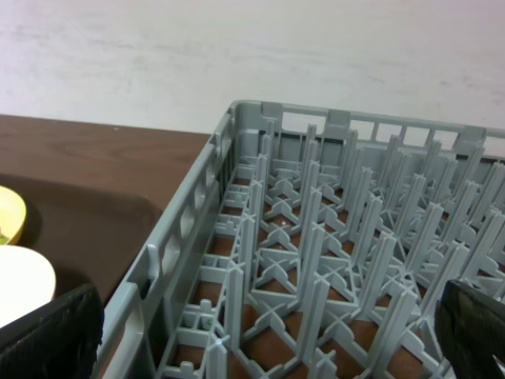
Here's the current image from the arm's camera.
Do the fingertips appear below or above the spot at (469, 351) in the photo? Above
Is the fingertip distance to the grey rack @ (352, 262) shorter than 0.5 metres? Yes
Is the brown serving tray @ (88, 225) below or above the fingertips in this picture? Above
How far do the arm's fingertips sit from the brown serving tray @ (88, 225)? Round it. 0.33 metres
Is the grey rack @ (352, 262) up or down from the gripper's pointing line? Down
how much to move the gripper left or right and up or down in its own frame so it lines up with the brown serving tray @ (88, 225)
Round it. Left: 0.19 metres / down: 0.12 metres
